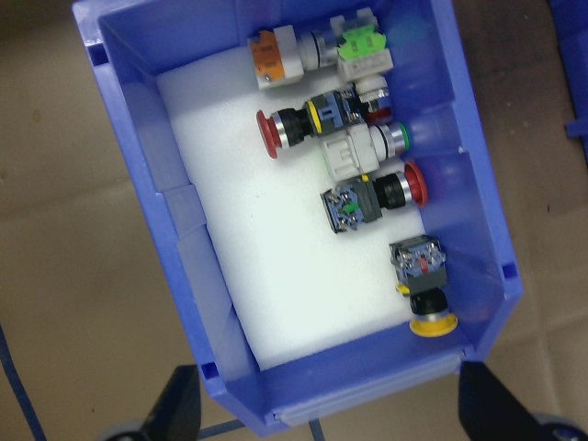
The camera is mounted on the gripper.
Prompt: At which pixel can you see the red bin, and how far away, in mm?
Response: I don't see the red bin anywhere in the frame.

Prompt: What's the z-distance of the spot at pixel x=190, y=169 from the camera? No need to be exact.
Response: About 353 mm from the camera.

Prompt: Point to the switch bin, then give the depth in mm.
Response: x=276, y=201, 362 mm

